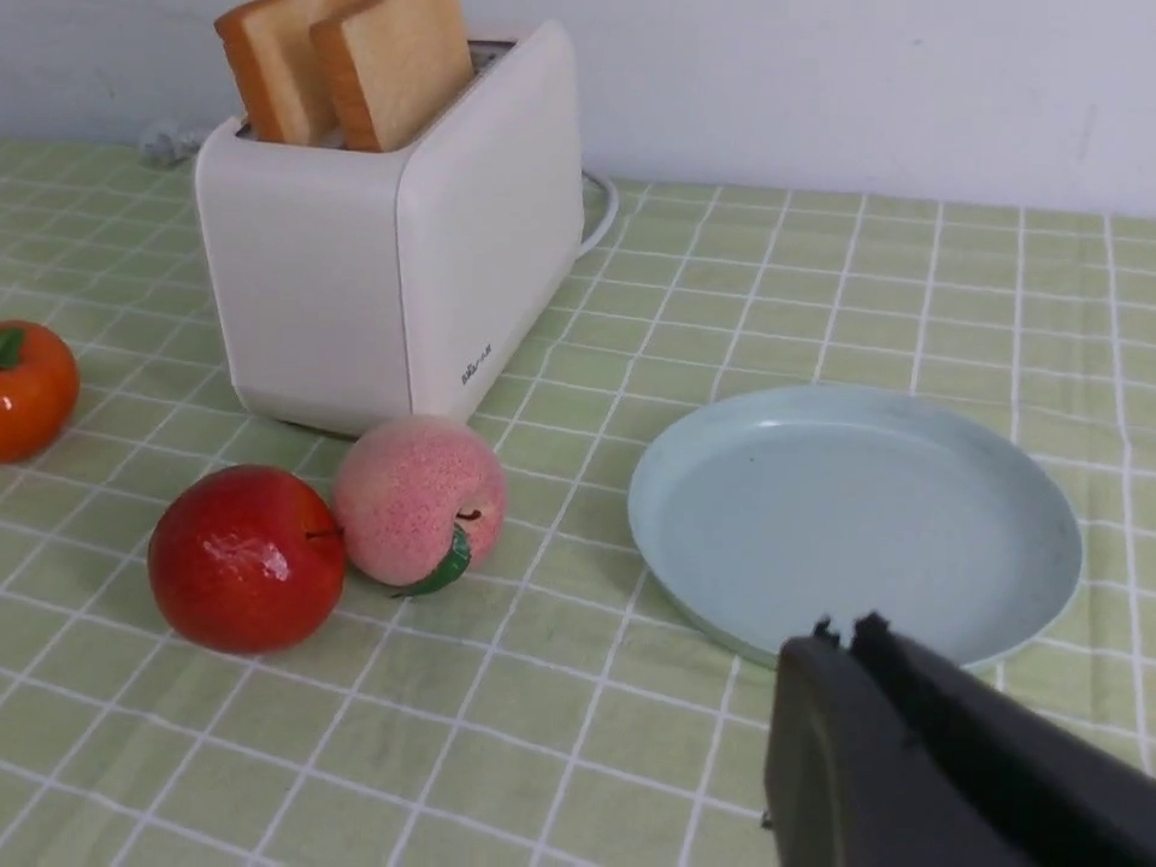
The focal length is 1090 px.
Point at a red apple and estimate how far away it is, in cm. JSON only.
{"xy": [247, 560], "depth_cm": 43.9}
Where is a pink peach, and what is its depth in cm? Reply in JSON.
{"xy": [418, 500], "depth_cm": 45.8}
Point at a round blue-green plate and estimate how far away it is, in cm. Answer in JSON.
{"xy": [853, 518], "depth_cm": 50.5}
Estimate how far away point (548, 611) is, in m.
0.485
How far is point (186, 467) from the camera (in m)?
0.597
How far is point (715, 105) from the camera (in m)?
0.750
